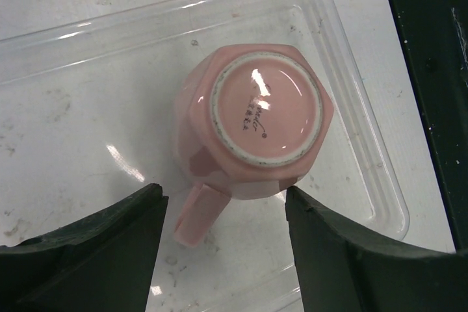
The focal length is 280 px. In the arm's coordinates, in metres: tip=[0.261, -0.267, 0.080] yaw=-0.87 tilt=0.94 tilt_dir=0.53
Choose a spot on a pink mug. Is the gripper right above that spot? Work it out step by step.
Pink mug: at (255, 120)
Spot straight below the gripper: (223, 191)
Error right in the image ≈ 0.004 m
Error up in the image ≈ 0.032 m
Image right, in the arm's axes = (cos(yaw), sin(yaw)) = (cos(-0.87), sin(-0.87)) = (0.645, -0.764)
Image up, in the arm's axes = (-sin(yaw), cos(yaw)) = (0.764, 0.645)
Move = error right × image right + error up × image up = 0.004 × (0.645, -0.764) + 0.032 × (0.764, 0.645) = (0.027, 0.018) m
Target = tip + move = (0.261, -0.267) + (0.027, 0.018) = (0.288, -0.249) m
Length of the move = √(0.027² + 0.018²) = 0.032 m
Lined up (within 0.02 m)? 0.032 ≥ 0.02, so no
